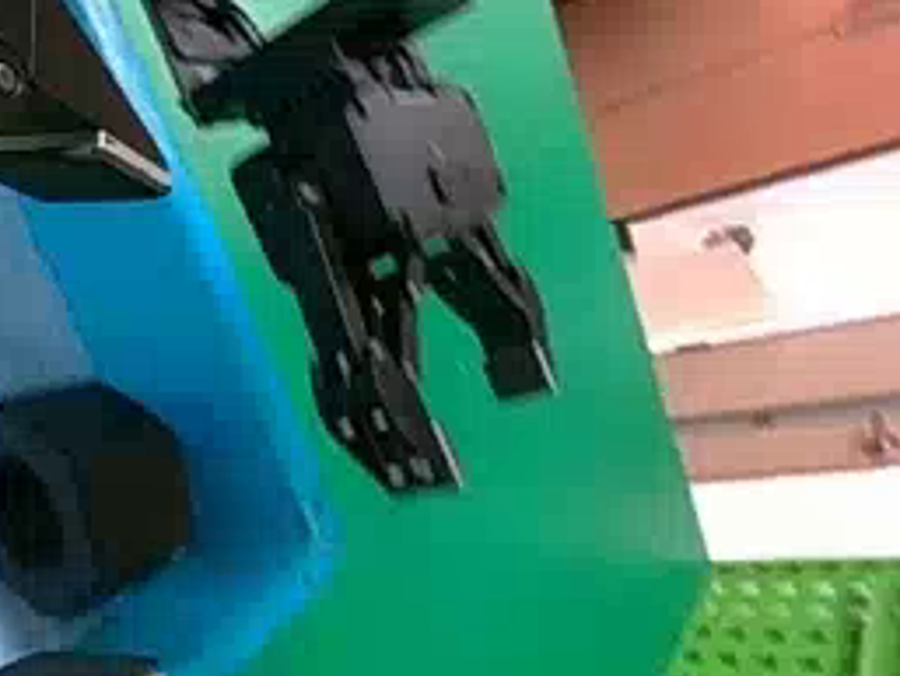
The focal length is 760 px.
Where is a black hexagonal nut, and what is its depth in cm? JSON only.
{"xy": [82, 499], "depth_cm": 31.2}
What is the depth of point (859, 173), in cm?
239.1
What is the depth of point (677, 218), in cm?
270.3
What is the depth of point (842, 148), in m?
2.38
